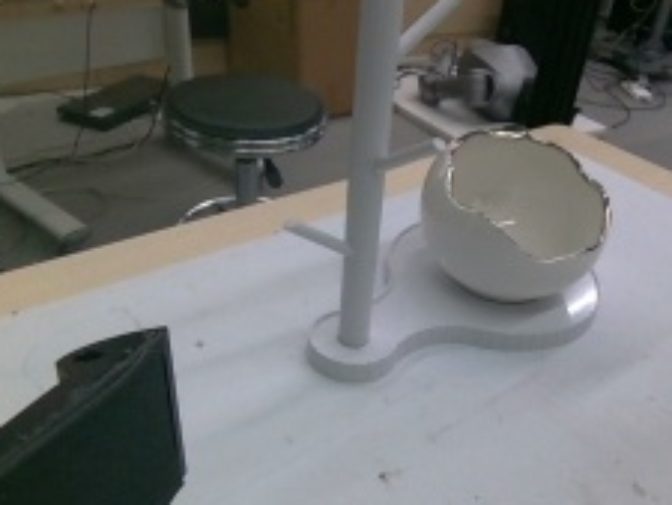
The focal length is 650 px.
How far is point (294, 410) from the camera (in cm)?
38.2
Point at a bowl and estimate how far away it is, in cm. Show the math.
Pixel: (515, 207)
Endpoints: (422, 216), (610, 216)
Span in pixels = 610 - 422 = 188 px
Real span ≈ 13.6 cm
Distance = focal length * real span / span in pixels = 650 * 13.6 / 188 = 47.0 cm
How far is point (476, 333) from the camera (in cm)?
44.8
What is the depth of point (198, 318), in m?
0.436
